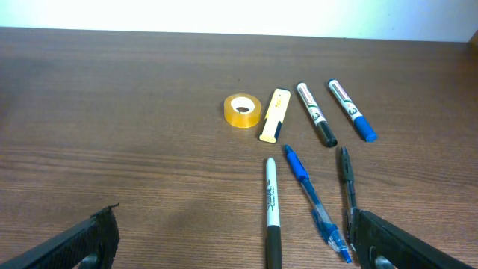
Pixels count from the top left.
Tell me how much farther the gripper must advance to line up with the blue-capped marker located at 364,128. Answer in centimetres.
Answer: 23.1 centimetres
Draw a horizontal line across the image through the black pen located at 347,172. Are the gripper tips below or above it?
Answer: Below
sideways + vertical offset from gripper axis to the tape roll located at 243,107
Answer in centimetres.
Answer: Right by 0.7 centimetres / down by 4.2 centimetres
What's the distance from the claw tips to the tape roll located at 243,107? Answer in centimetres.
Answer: 27.6 centimetres
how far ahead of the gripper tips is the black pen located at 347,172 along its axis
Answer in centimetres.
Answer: 16.1 centimetres
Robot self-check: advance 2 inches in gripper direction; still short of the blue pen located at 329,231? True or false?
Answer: True
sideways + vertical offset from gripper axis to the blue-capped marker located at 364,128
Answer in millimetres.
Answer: Right by 171 millimetres / down by 58 millimetres
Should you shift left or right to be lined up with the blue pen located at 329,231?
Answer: Right
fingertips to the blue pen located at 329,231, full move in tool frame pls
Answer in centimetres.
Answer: Right by 8.7 centimetres / down by 10.6 centimetres / forward by 9.7 centimetres
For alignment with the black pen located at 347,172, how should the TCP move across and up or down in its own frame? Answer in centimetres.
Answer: Right by 12.5 centimetres / down by 8.4 centimetres
